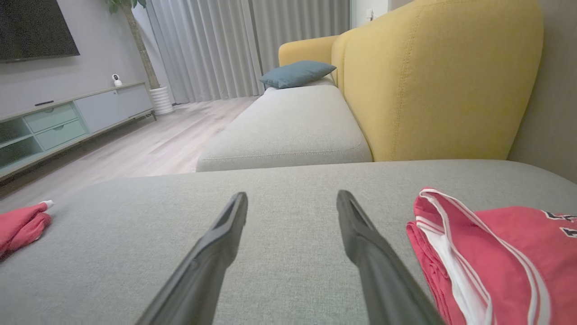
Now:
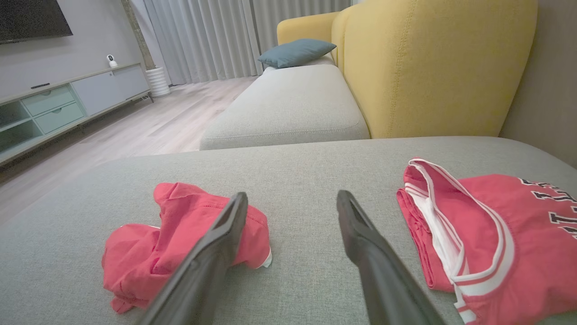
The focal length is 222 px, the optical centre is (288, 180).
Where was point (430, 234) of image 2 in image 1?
[448, 280]
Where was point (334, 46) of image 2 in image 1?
[334, 67]
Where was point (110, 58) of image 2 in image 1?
[115, 78]
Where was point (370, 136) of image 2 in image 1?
[373, 158]
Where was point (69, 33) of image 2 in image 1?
[76, 53]
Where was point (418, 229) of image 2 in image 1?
[434, 273]
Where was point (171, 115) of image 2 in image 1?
[173, 133]
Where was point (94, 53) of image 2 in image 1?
[100, 73]
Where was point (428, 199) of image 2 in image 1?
[444, 237]
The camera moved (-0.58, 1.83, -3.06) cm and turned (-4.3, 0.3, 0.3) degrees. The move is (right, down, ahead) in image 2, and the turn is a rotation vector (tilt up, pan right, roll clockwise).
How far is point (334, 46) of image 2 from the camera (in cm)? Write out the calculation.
In image 1: (334, 67)
Lens distortion: small
With the camera's turn undone = (334, 67) rotated by (4.3, -0.3, -0.3) degrees = (334, 45)
Shift in y = 45 - 46 = -1 px, too small to triangulate
Depth by eye ≈ 162.6 cm
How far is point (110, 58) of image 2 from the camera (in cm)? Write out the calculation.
In image 1: (115, 78)
Lens distortion: too large to triangulate
Depth by eye ≈ 256.6 cm
